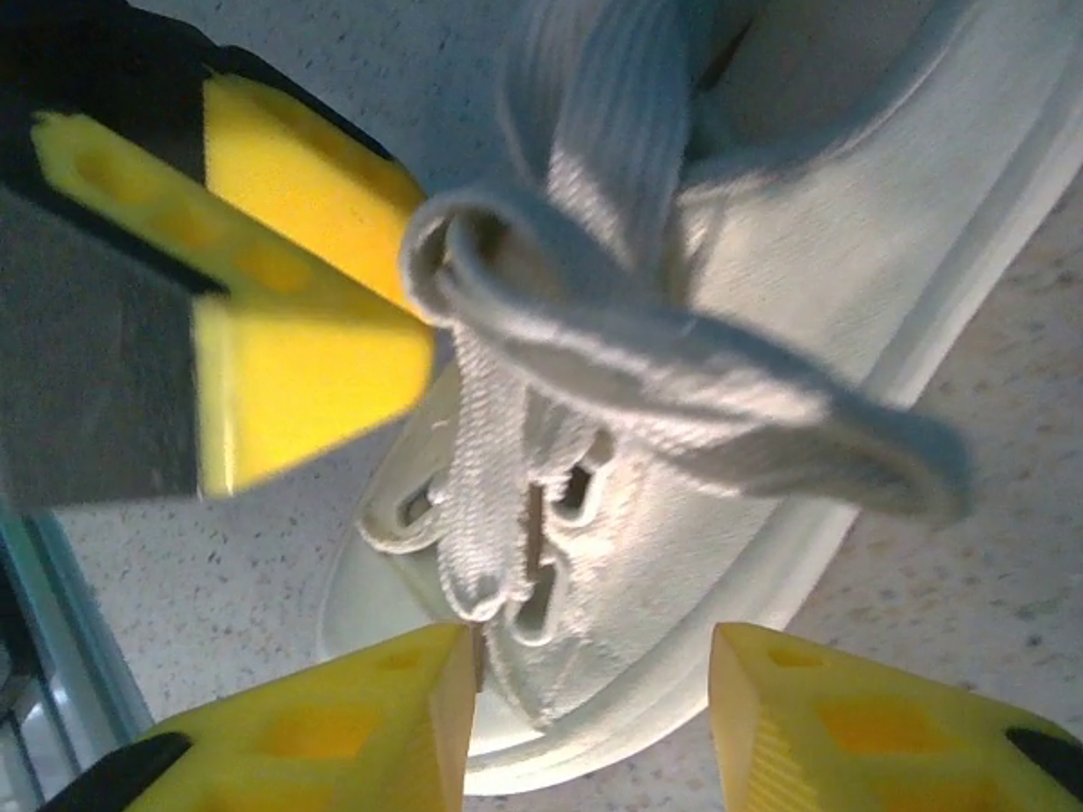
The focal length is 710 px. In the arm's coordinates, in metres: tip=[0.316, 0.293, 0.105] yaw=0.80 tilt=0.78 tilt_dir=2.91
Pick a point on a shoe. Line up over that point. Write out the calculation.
Shoe: at (787, 165)
Going straight down, the gripper lands at: (714, 615)
Offset right in the picture ≈ 0.029 m
Offset up in the picture ≈ 0.067 m
Picture right, in the arm's axes = (cos(yaw), sin(yaw)) = (cos(0.80), sin(0.80)) = (0.697, 0.717)
Picture up, in the arm's axes = (-sin(yaw), cos(yaw)) = (-0.717, 0.697)
Move = offset right × picture right + offset up × picture up = 0.029 × (0.697, 0.717) + 0.067 × (-0.717, 0.697) = (-0.028, 0.067) m
New position = tip + move = (0.316, 0.293) + (-0.028, 0.067) = (0.288, 0.360) m
Length of the move = √((-0.028)² + 0.067²) = 0.073 m
Lined up to begin with (within 0.02 m)? 0.073 ≥ 0.02, so no
